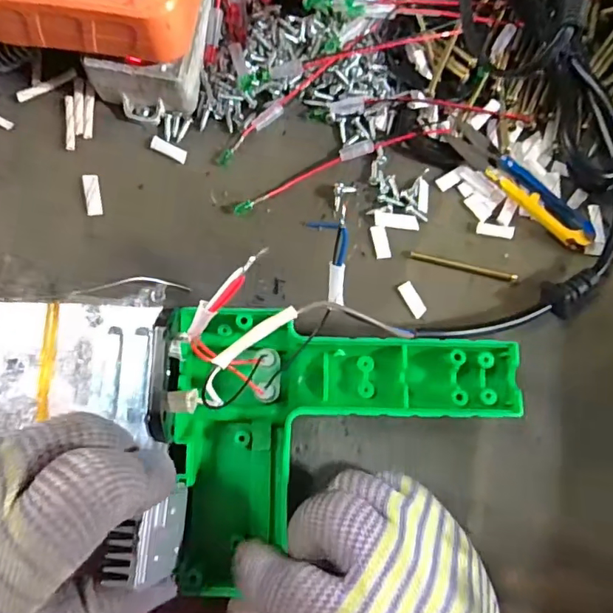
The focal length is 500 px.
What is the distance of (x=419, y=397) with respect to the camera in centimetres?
22.9

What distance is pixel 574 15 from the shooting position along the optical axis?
0.569 ft

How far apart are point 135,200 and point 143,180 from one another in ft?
0.04

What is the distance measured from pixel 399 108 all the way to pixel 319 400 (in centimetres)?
16.9

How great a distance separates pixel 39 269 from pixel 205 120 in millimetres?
115

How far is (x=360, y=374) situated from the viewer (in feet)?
0.76

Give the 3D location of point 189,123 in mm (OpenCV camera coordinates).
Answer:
(-63, -99, 267)

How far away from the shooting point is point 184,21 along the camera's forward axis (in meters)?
0.22

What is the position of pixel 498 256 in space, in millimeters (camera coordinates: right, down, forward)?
(104, -27, 274)

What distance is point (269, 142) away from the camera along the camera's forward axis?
0.27 metres

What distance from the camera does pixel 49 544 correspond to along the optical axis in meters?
0.13

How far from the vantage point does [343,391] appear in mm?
231

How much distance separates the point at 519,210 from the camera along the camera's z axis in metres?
0.28

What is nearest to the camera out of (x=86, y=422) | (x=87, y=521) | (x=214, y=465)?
(x=87, y=521)

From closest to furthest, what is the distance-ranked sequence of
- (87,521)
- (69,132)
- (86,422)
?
(87,521)
(86,422)
(69,132)

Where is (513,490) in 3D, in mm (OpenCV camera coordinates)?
(102, 90, 250)

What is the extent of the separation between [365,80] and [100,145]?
0.15 meters

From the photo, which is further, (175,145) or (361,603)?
(175,145)

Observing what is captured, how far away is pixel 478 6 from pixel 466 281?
0.540 ft

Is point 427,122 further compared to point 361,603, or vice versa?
point 427,122

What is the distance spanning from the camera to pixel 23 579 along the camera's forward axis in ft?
0.41

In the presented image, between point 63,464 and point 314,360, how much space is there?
12.3 centimetres
